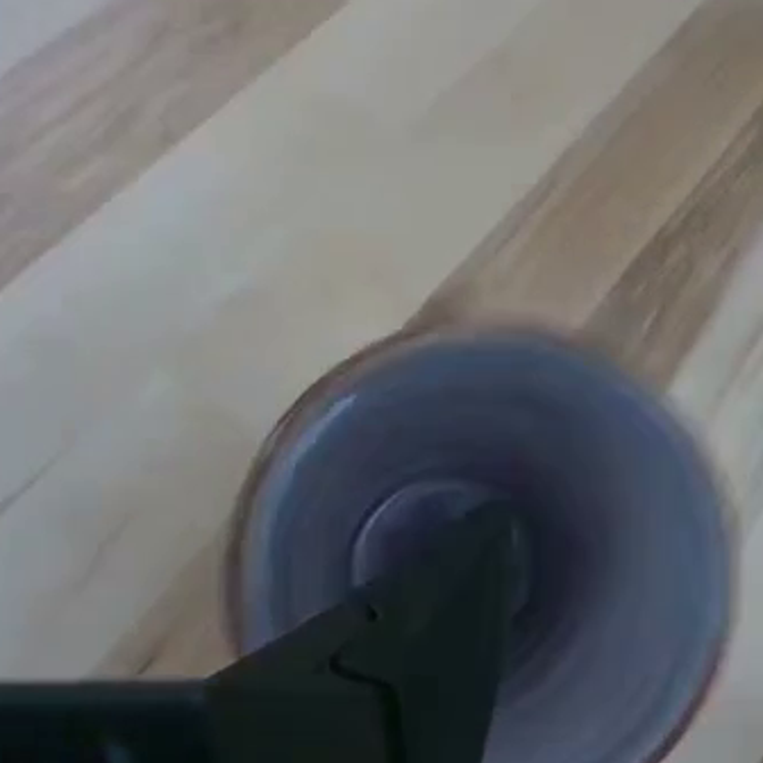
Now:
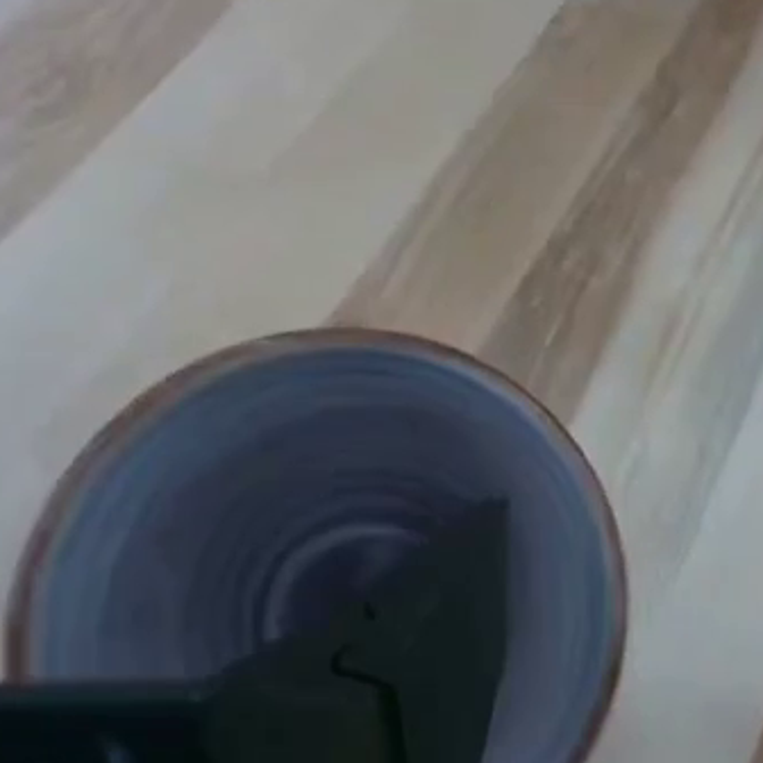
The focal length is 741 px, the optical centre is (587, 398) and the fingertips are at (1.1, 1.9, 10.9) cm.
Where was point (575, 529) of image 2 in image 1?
[677, 505]
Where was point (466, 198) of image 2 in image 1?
[587, 181]
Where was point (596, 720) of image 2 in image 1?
[685, 704]
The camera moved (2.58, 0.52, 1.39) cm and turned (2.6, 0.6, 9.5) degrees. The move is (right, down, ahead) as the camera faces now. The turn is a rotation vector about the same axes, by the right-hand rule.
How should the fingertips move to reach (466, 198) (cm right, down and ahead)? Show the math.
In image 1: (587, 181)
Lens distortion: small
With the camera's turn undone = (587, 181) rotated by (-2.6, -0.6, -9.5) degrees = (547, 220)
Shift in x = 547 − 466 = 81 px
Pixels from centre = 547 − 587 = -40 px
Depth = (focal length × move right − pixels from centre × move ahead) ÷ shift = (741 × 2.58 − (-40) × 1.39) ÷ 81 = (1911.78 − (-55.6)) ÷ 81 = 1967.38 ÷ 81 = 24.3 cm
Right of the camera = (x − centre x) × depth ÷ focal length = (466 − 587) × 24.3 ÷ 741 = -4.0 cm
Down from the camera = (y − centre y) × depth ÷ focal length = (198 − 398) × 24.3 ÷ 741 = -6.6 cm
Offset = (right, down, depth) − fingertips = (-4.0, -6.6, 24.3) − (1.1, 1.9, 10.9) = (-5.1, -8.5, 13.4) cm
Would closing now pinch that exact spot? no
